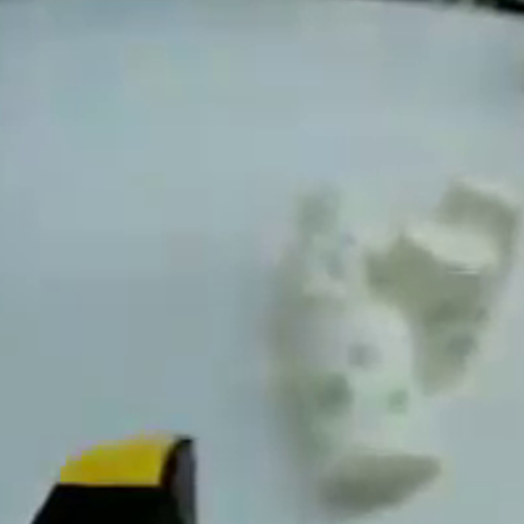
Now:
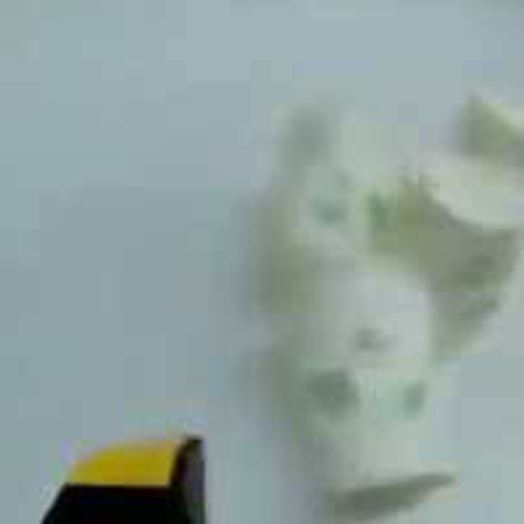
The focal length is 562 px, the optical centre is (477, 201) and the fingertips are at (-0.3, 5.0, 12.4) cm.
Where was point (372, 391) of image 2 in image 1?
[364, 391]
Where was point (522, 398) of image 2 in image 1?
[502, 421]
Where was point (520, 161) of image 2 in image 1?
[495, 226]
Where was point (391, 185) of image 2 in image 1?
[386, 247]
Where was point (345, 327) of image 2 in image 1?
[341, 347]
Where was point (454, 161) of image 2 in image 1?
[440, 227]
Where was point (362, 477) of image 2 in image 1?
[351, 454]
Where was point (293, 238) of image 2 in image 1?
[302, 292]
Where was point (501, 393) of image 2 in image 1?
[483, 417]
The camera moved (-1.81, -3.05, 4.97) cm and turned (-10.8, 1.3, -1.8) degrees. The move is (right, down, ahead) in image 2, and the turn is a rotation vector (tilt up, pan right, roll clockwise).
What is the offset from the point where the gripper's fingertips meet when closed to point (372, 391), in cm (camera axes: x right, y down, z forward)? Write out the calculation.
In image 1: (364, 391)
Lens distortion: noticeable, but triangulation still works here
Corrected for the turn = (364, 391) rotated by (10.8, -1.3, 1.8) degrees = (352, 276)
Parallax in y = 276 − 391 = -115 px
Pixels from centre = 276 − 201 = 75 px
Depth = (focal length × move down − pixels from centre × move ahead) ÷ parallax = (562 × (-3.05) − 75 × 4.97) ÷ (-115) = (-1714.1 − 372.75) ÷ (-115) = -2086.85 ÷ (-115) = 18.1 cm
Right of the camera ≈ -3.6 cm
Down from the camera ≈ 6.4 cm
From the fingertips = (right, down, depth) − fingertips = (-3.6, 6.4, 18.1) − (-0.3, 5.0, 12.4) = (-3.3, 1.4, 5.7) cm
Between the fingers? no
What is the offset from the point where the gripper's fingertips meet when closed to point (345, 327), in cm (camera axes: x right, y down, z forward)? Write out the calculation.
In image 1: (341, 347)
Lens distortion: small
Corrected for the turn = (341, 347) rotated by (10.8, -1.3, 1.8) degrees = (329, 234)
Parallax in y = 234 − 327 = -93 px
Pixels from centre = 234 − 201 = 33 px
Depth = (focal length × move down − pixels from centre × move ahead) ÷ parallax = (562 × (-3.05) − 33 × 4.97) ÷ (-93) = (-1714.1 − 164.01) ÷ (-93) = -1878.11 ÷ (-93) = 20.2 cm
Right of the camera ≈ -4.9 cm
Down from the camera ≈ 4.7 cm
From the fingertips = (right, down, depth) − fingertips = (-4.9, 4.7, 20.2) − (-0.3, 5.0, 12.4) = (-4.6, -0.3, 7.8) cm
Between the fingers? no
